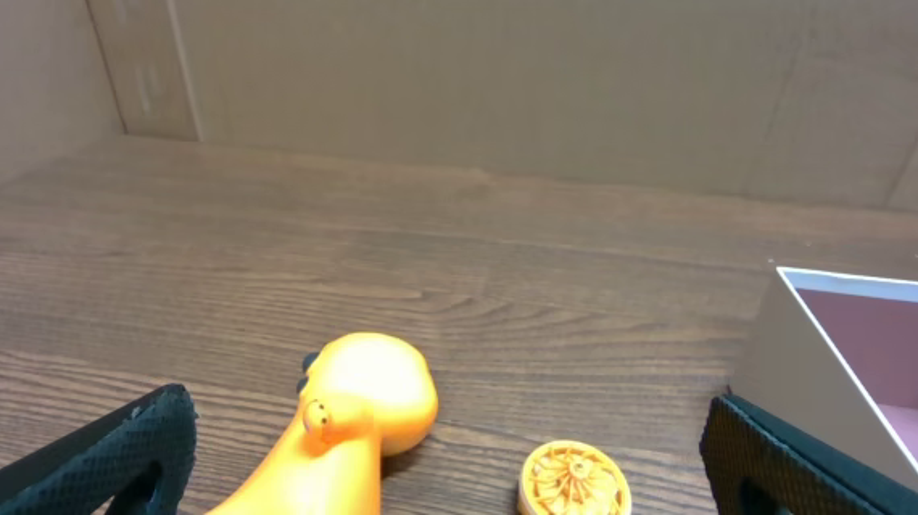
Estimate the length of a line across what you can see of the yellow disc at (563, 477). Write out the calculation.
Physical size: about 5.0 cm
Edge pixels: (521, 477), (624, 477)
Size in pixels = 624 - 521 = 103 px
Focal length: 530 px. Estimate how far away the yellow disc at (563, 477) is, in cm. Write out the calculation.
Distance = focal length * physical size / size in pixels = 530 * 5.0 / 103 = 25.7 cm
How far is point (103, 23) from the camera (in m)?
0.607
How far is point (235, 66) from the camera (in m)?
0.606
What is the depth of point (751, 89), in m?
0.530
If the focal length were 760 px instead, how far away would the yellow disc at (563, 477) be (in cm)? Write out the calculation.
Distance = focal length * physical size / size in pixels = 760 * 5.0 / 103 = 36.9 cm
